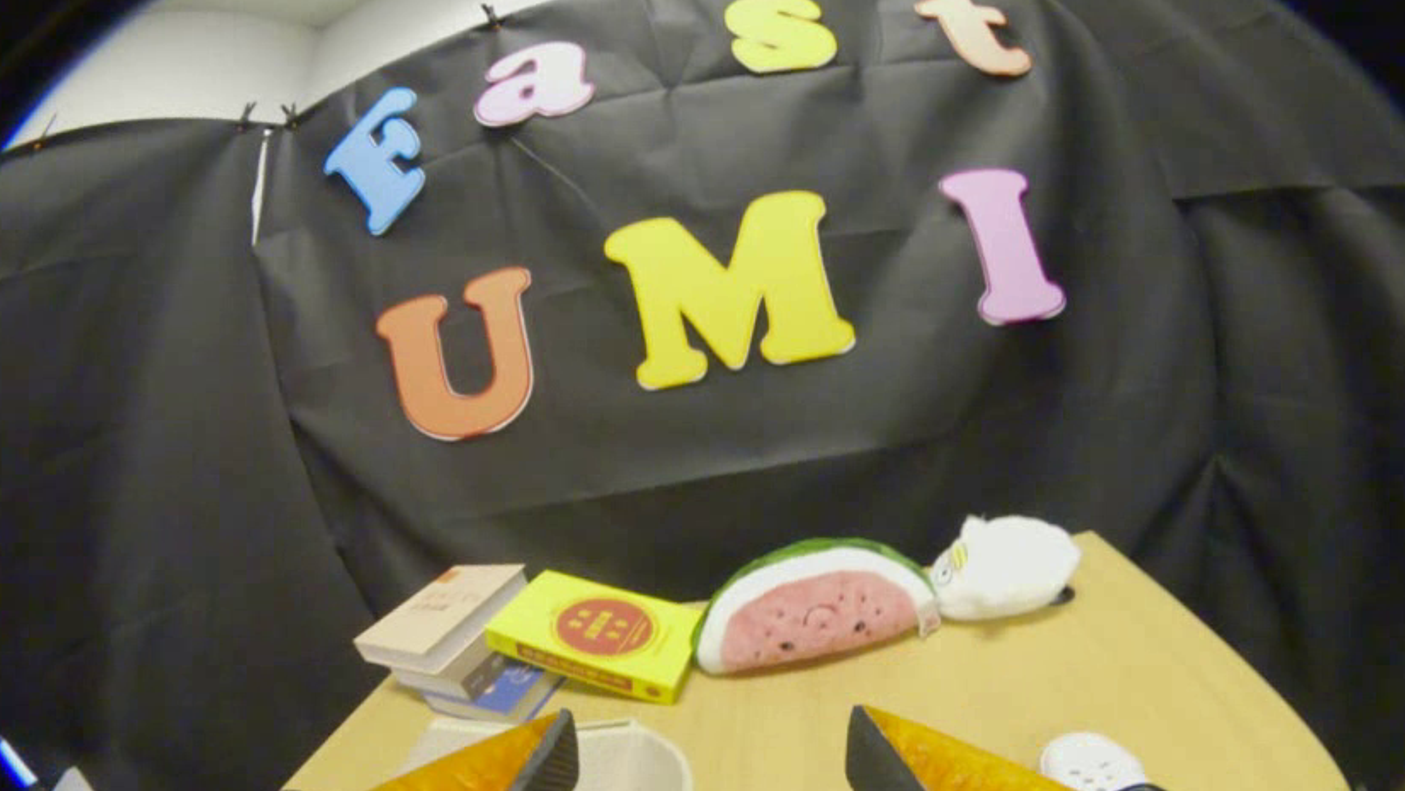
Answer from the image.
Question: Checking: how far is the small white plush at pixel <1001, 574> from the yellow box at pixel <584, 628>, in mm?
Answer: 512 mm

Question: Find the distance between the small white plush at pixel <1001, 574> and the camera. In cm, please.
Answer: 58.0 cm

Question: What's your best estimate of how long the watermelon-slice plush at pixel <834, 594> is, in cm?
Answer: 28.1 cm

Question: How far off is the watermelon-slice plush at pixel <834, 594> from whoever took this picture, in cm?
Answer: 61.1 cm

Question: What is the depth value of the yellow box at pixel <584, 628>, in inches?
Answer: 25.4 in

